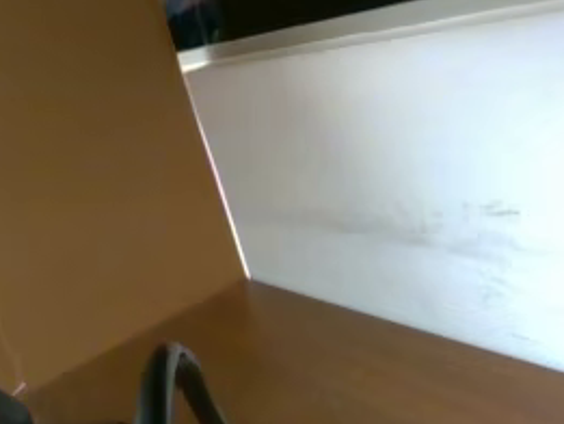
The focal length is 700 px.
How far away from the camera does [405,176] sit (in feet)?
2.723

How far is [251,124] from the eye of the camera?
101.2cm

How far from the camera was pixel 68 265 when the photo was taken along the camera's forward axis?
39.01 inches

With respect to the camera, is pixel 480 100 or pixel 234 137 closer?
pixel 480 100

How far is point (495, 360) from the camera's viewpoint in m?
0.812

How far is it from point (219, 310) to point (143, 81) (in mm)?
371

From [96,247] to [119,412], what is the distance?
258 millimetres

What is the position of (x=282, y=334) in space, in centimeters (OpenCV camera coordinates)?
(-0.4, 16.7, 97.8)

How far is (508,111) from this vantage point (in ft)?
2.290

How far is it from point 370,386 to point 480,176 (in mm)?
261

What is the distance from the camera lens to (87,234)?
100.6cm

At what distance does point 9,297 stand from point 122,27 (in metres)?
0.425

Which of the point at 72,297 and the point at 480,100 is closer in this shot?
the point at 480,100

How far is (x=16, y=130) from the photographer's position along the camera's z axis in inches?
36.42

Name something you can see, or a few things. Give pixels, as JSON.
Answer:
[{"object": "cable", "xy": [199, 414]}]

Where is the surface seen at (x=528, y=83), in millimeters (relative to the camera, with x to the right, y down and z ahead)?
(215, -115, 671)

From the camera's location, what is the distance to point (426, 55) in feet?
2.431

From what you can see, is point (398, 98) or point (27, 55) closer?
point (398, 98)
